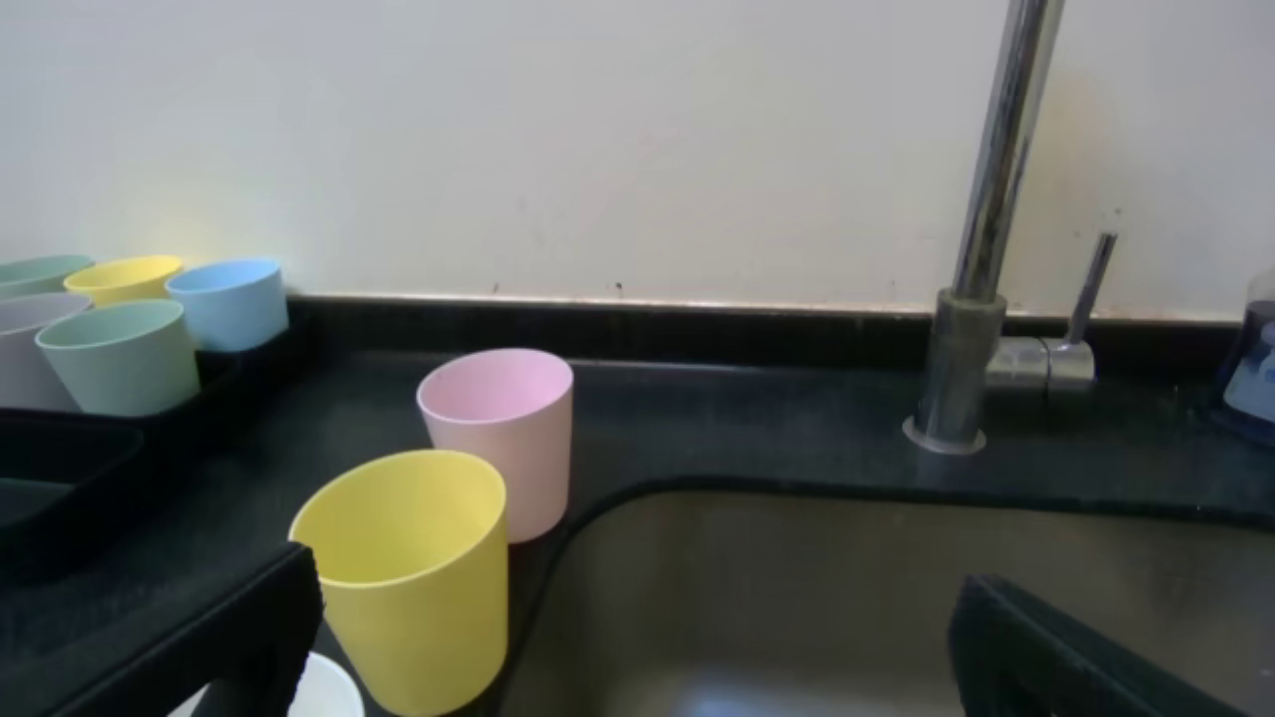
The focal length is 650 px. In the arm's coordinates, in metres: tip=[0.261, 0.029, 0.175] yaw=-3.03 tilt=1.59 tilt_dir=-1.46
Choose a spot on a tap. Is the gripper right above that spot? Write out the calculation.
Tap: pixel (989, 238)
Going straight down, the gripper lands: below the image
Gap right in the image ≈ 0.189 m
Gap up in the image ≈ 0.285 m
Image right, in the arm's axes = (cos(yaw), sin(yaw)) = (cos(-3.03), sin(-3.03)) = (-0.994, -0.111)
Image up, in the arm's axes = (-sin(yaw), cos(yaw)) = (0.111, -0.994)
Move = gap right · image right + gap up · image up = 0.189 · (-0.994, -0.111) + 0.285 · (0.111, -0.994) = (-0.156, -0.304) m
Target = tip + move = (0.261, 0.029) + (-0.156, -0.304) = (0.105, -0.275) m
Distance to move = √((-0.156)² + (-0.304)²) = 0.342 m
Lined up (within 0.02 m)? 0.342 ≥ 0.02, so no
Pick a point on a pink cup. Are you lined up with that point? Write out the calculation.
Pink cup: pixel (499, 439)
Going straight down, the gripper lands: below the image
Gap right in the image ≈ -0.072 m
Gap up in the image ≈ 0.175 m
Image right, in the arm's axes = (cos(yaw), sin(yaw)) = (cos(-3.03), sin(-3.03)) = (-0.994, -0.111)
Image up, in the arm's axes = (-sin(yaw), cos(yaw)) = (0.111, -0.994)
Move = gap right · image right + gap up · image up = -0.072 · (-0.994, -0.111) + 0.175 · (0.111, -0.994) = (0.091, -0.166) m
Target = tip + move = (0.261, 0.029) + (0.091, -0.166) = (0.352, -0.137) m
Distance to move = √(0.091² + (-0.166)²) = 0.189 m
Lined up (within 0.02 m)? 0.189 ≥ 0.02, so no
